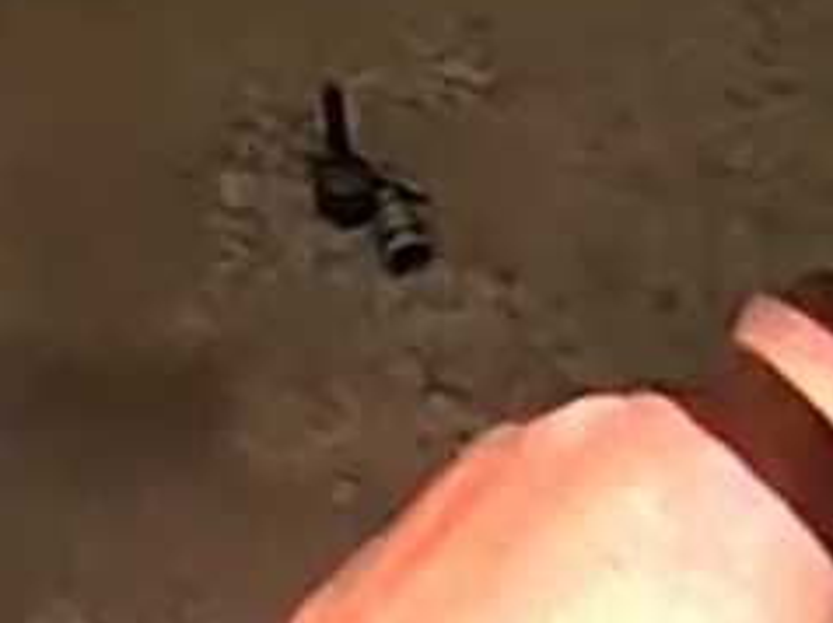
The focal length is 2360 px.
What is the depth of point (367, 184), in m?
0.99
